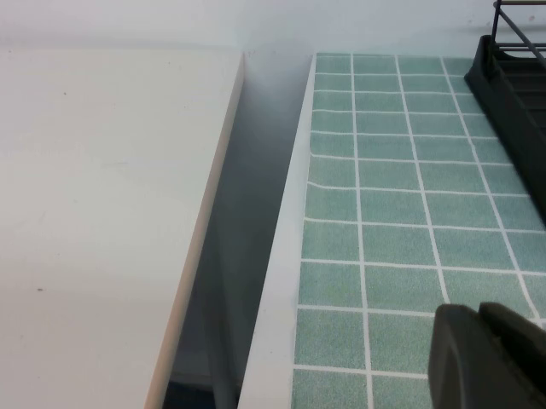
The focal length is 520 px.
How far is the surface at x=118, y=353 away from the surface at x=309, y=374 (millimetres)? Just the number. 126
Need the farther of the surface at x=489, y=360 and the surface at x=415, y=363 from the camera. surface at x=415, y=363
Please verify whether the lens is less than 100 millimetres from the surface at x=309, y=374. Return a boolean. false
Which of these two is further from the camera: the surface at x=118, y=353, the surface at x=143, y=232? surface at x=143, y=232
